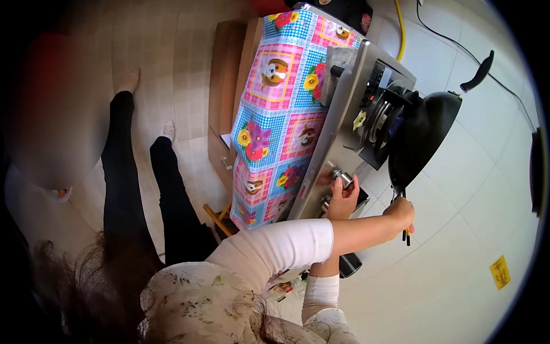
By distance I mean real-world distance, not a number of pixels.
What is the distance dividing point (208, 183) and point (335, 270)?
1.06 meters

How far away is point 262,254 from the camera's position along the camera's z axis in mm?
198

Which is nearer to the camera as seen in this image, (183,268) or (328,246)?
(183,268)

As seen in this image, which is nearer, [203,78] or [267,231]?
[267,231]

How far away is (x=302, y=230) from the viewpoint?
0.21 metres

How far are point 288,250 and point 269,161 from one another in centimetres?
26.5

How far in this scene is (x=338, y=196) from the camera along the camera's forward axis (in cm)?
39.2

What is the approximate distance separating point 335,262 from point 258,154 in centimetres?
31.1

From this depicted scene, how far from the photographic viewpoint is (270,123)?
0.36 m

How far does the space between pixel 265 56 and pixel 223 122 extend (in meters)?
0.48

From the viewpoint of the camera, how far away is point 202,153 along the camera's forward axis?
1004mm

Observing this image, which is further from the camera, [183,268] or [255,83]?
[255,83]

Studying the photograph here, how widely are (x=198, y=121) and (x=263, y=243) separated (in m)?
0.86

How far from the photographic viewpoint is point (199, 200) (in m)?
1.25

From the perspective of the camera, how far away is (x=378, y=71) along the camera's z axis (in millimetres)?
247

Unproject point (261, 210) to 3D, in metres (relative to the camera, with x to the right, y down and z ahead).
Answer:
(-0.043, 0.126, 0.580)

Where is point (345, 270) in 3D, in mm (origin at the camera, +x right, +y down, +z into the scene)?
(400, 548, 823)

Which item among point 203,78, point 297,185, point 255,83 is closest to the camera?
point 255,83

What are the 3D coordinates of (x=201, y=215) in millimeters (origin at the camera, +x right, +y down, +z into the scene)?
(-608, 361, 1356)

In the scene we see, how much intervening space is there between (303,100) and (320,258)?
0.31m

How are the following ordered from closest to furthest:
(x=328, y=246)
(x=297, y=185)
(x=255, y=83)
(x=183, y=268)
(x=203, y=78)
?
(x=183, y=268) → (x=328, y=246) → (x=255, y=83) → (x=297, y=185) → (x=203, y=78)

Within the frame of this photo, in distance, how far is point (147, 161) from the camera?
79.4 cm

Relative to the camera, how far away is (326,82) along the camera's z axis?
0.34 meters
